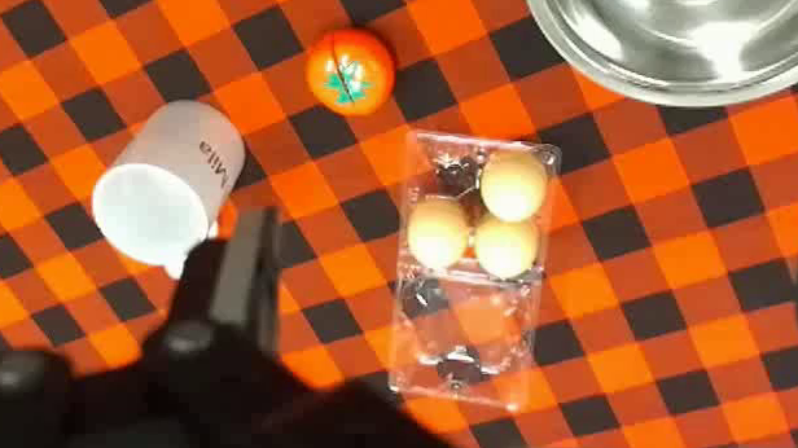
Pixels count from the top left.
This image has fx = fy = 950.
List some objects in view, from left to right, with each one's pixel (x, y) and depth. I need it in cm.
white mug: [165, 194], 62.2 cm
red tomato: [350, 70], 61.5 cm
brown egg: [438, 229], 65.3 cm
clear plastic egg carton: [463, 332], 73.6 cm
brown egg: [505, 250], 63.2 cm
brown egg: [513, 184], 62.0 cm

